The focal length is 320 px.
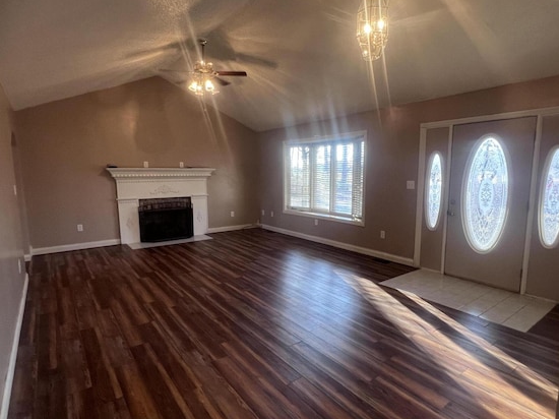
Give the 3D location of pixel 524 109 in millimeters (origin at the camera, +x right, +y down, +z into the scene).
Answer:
(2705, -1098, 3379)

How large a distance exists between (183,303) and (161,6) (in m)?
2.77

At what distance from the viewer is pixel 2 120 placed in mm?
3348

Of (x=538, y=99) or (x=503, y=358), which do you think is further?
(x=538, y=99)

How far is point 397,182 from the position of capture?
4.79 m

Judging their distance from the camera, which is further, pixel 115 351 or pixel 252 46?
pixel 252 46

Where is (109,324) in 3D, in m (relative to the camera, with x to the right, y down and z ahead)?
(-1.57, 1.07, 2.97)

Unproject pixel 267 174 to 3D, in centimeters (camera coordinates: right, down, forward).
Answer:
(-26, -84, 767)

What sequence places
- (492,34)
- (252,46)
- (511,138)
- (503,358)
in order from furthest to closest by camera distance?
(252,46) → (511,138) → (492,34) → (503,358)

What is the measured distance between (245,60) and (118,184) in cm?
336

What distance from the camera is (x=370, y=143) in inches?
203

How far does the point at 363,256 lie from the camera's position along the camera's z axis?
5.19m

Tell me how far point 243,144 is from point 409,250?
15.2ft

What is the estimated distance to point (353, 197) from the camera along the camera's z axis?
5.60 m

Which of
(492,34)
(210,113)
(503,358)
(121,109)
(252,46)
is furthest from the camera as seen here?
(210,113)

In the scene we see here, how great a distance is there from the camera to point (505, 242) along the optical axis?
142 inches

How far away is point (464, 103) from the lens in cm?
390

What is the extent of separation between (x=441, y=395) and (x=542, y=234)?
8.14ft

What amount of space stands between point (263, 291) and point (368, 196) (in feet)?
8.44

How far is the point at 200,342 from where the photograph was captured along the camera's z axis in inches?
104

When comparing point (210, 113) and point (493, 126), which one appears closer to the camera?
point (493, 126)

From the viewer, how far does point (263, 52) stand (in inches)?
168

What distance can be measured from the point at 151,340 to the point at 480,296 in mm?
3454
